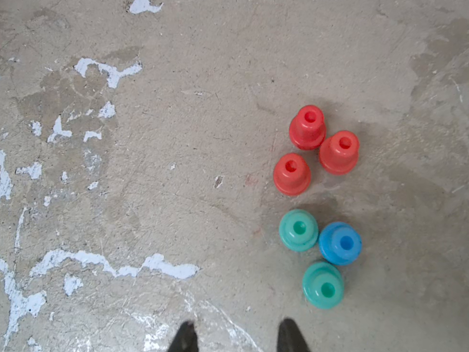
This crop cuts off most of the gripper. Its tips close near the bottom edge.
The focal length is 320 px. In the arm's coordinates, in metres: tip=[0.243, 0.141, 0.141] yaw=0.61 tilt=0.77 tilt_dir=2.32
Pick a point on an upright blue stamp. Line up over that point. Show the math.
Upright blue stamp: at (339, 243)
Where the gripper would land: (261, 296)
Gap right in the picture ≈ 0.047 m
Gap up in the picture ≈ 0.031 m
Picture right, in the arm's axes = (cos(yaw), sin(yaw)) = (cos(0.61), sin(0.61)) = (0.820, 0.573)
Picture up, in the arm's axes = (-sin(yaw), cos(yaw)) = (-0.573, 0.820)
Move = gap right · picture right + gap up · picture up = 0.047 · (0.820, 0.573) + 0.031 · (-0.573, 0.820) = (0.021, 0.052) m
Target = tip + move = (0.243, 0.141) + (0.021, 0.052) = (0.264, 0.193) m
Distance to move = √(0.021² + 0.052²) = 0.056 m
Lined up to begin with (within 0.02 m)? 0.056 ≥ 0.02, so no
